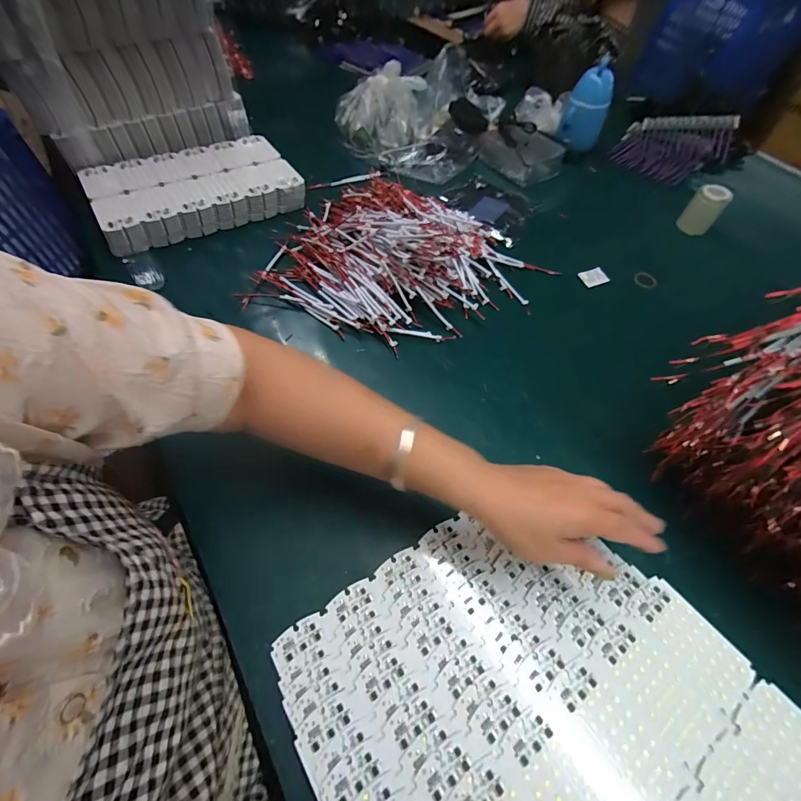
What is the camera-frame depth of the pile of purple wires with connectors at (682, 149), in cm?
75.9
